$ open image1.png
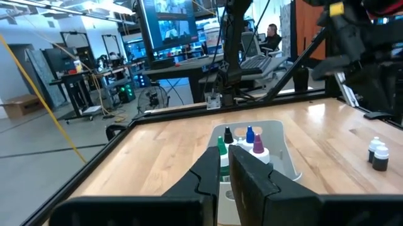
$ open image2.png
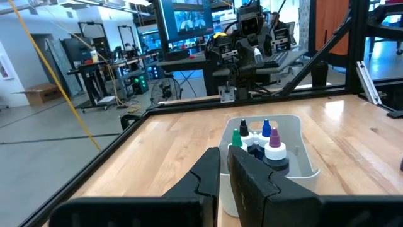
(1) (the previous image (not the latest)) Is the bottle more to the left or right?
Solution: right
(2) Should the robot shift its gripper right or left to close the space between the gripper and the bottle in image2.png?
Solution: right
